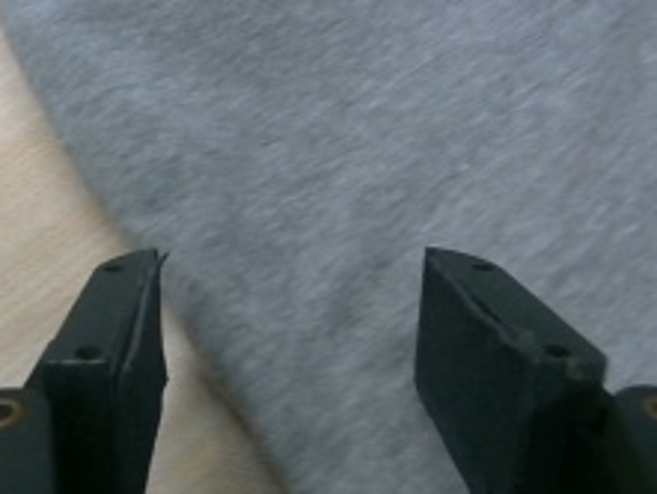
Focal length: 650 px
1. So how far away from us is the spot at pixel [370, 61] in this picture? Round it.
14 cm.
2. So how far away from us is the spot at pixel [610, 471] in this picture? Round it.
7 cm.
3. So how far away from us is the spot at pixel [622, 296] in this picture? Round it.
11 cm.
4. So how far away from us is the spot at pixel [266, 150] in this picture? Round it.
13 cm.
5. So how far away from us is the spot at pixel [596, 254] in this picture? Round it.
11 cm.
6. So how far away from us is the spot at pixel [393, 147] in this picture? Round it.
13 cm.
